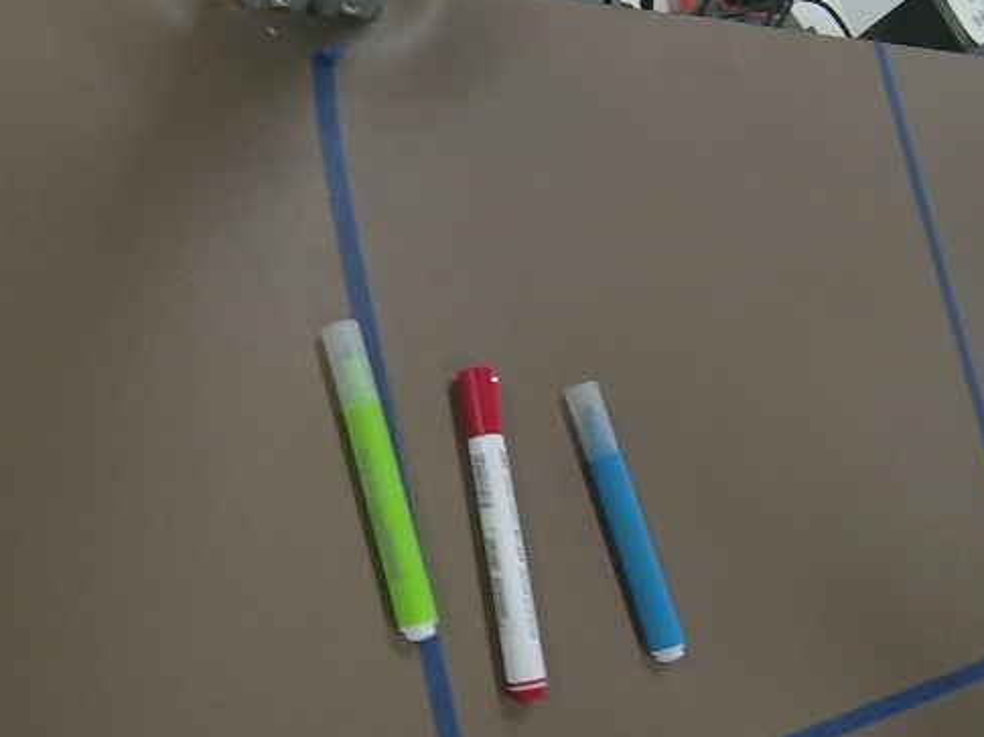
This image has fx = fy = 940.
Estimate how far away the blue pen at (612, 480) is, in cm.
42.3
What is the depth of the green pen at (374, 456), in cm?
38.0
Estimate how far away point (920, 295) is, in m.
0.58
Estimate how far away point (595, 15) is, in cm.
50.4
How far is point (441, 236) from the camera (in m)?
0.43
